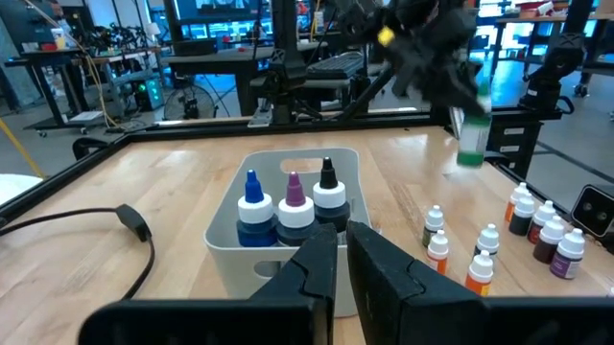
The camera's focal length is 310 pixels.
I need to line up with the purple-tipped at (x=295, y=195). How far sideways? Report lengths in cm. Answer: It's 2.2 centimetres left.
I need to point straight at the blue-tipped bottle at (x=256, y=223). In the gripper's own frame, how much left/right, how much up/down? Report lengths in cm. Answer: The gripper should go 5.3 centimetres left and 6.6 centimetres down.
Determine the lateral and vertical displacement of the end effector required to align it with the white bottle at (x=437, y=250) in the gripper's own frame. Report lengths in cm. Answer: To center the white bottle at (x=437, y=250) on the tool axis, the gripper moves 11.0 centimetres right and 11.0 centimetres down.
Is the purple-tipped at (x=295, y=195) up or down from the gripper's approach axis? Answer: In the end effector's frame, pointing straight at the purple-tipped at (x=295, y=195) requires the gripper to move down.
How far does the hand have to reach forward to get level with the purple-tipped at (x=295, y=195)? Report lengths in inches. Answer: 4.9 inches from the fingertips.
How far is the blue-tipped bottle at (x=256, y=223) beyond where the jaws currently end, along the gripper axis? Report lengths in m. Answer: Roughly 0.124 metres.
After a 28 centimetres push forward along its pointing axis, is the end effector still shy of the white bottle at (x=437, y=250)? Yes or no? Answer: No.
